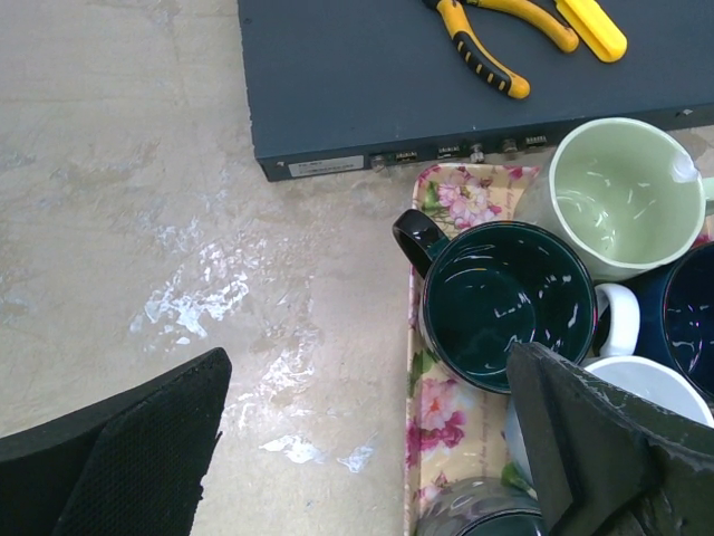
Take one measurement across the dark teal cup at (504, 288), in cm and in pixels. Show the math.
True size ~ 8.8 cm
Opposite edges: (419, 313), (584, 266)
Apparent size = sqrt((584 - 419)**2 + (313 - 266)**2) = 172 px
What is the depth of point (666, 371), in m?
0.234
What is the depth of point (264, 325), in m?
0.318
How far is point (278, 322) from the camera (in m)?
0.319
